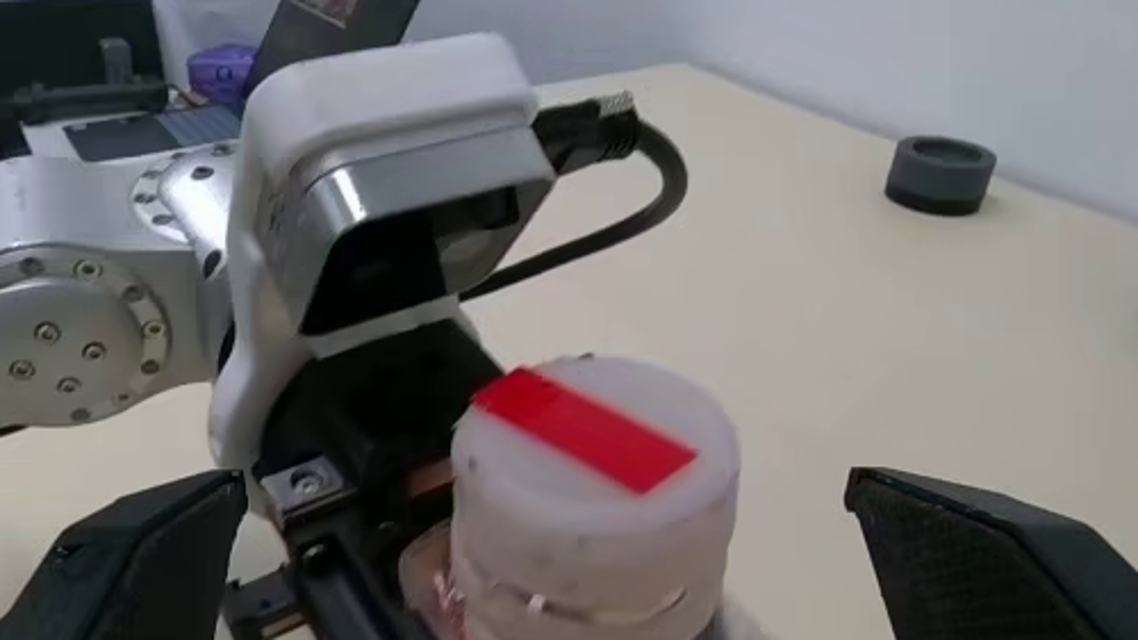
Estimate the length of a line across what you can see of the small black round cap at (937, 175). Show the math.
Physical size: about 6.6 cm
Edge pixels: (892, 162), (986, 189)
Size in the image = sqrt((986 - 892)^2 + (189 - 162)^2) = 98 px
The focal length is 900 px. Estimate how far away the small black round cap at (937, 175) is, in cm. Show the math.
Distance from the camera = focal length * physical size / size in the image = 900 * 6.6 / 98 = 60.6 cm
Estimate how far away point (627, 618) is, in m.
0.117
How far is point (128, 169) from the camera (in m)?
0.243
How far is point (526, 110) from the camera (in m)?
0.143
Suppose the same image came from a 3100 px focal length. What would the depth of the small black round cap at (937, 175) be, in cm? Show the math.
Distance from the camera = focal length * physical size / size in the image = 3100 * 6.6 / 98 = 208.8 cm
